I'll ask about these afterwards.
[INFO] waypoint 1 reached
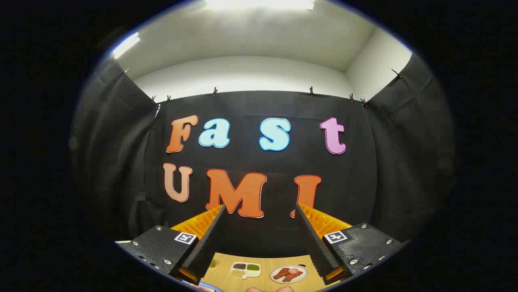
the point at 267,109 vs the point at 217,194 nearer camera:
the point at 217,194
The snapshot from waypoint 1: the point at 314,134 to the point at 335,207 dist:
52.1 centimeters
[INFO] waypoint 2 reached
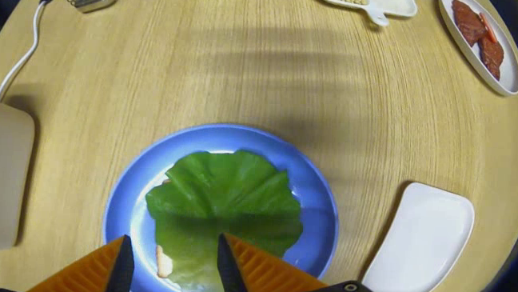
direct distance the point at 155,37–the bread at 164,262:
29.4 centimeters
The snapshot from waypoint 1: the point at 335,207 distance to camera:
62.7 centimeters
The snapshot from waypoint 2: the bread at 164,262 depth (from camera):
20.3 centimeters
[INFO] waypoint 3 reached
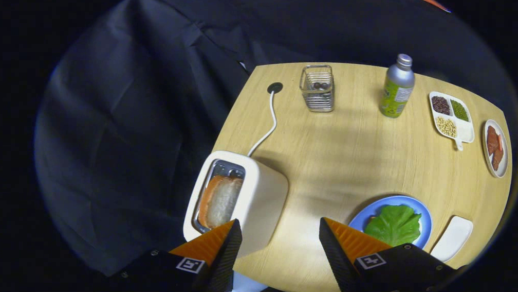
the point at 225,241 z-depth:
10.0 centimeters
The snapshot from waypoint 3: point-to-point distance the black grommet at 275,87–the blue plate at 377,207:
50.5 centimeters
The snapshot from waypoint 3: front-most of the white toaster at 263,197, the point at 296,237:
the white toaster at 263,197
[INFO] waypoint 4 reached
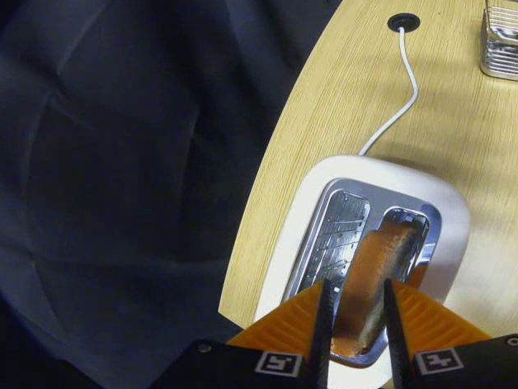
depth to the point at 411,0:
31.1 centimeters
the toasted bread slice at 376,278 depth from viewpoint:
13.2 centimeters
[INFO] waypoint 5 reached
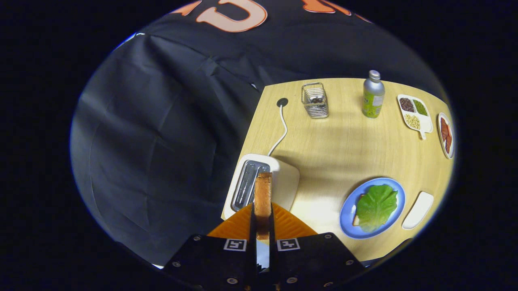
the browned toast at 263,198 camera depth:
12.8 centimeters
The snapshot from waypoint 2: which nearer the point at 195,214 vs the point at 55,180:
the point at 195,214
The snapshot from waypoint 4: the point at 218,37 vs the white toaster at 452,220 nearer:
the white toaster at 452,220
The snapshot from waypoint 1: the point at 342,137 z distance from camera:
74.2 centimeters
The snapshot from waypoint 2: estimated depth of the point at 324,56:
26.6 centimeters
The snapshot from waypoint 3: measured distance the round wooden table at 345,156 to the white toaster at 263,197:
21.8 centimeters
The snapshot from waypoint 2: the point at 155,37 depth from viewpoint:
28.4 centimeters
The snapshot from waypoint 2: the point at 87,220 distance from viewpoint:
23.7 centimeters
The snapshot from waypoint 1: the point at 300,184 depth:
67.8 centimeters
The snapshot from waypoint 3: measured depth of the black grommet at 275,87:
54.7 centimeters
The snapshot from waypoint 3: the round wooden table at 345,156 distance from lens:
34.6 centimeters
